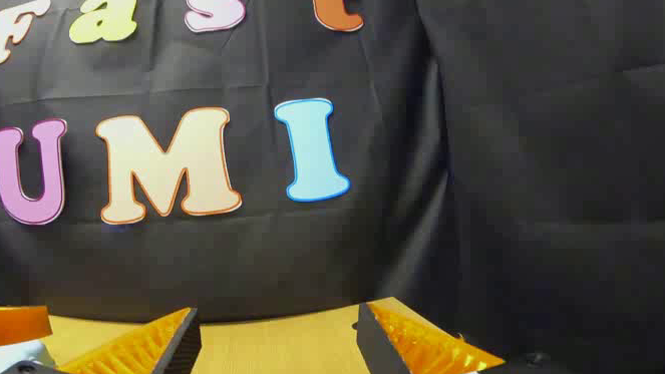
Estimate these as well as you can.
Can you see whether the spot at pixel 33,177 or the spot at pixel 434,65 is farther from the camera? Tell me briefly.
Looks like the spot at pixel 434,65.

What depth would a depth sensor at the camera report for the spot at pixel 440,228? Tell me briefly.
1.006 m or so.

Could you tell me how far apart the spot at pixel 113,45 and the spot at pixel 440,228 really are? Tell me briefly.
Around 1.231 m, point to point.

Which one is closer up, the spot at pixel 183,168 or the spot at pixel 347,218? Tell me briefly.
Should be the spot at pixel 183,168.

